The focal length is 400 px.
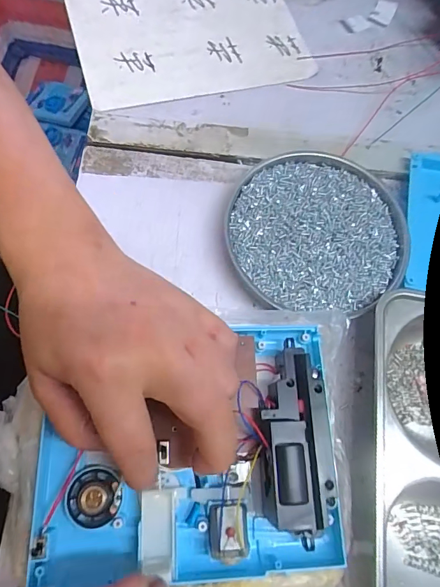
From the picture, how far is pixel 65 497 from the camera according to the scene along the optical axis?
8.36 inches

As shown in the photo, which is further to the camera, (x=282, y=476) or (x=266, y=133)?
(x=266, y=133)

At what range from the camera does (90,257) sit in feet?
0.676

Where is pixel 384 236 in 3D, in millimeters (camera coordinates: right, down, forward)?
(125, -44, 302)

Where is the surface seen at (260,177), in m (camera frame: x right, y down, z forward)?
(0.032, -0.091, 0.310)

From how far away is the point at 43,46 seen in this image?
1182 millimetres

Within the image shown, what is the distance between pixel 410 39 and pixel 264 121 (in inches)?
7.40

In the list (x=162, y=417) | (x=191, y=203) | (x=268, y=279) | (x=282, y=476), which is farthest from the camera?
(x=191, y=203)

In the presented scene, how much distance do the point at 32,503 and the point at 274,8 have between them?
466 mm

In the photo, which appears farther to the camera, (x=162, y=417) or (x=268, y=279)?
(x=268, y=279)

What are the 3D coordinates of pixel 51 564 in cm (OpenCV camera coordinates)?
(-8.8, 14.1, 20.6)

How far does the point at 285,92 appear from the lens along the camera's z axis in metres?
0.361

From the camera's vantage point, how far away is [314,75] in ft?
1.207

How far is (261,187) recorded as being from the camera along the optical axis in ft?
1.006

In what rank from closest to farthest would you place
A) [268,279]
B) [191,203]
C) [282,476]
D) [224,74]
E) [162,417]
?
[282,476] < [162,417] < [268,279] < [191,203] < [224,74]

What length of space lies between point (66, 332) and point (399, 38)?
42.8cm

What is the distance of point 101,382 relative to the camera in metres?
0.170

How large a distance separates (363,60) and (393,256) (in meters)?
0.212

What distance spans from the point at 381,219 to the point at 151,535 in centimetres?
26.4

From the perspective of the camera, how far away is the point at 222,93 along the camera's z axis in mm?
352

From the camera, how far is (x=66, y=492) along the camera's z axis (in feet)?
0.700

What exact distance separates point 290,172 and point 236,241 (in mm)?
74
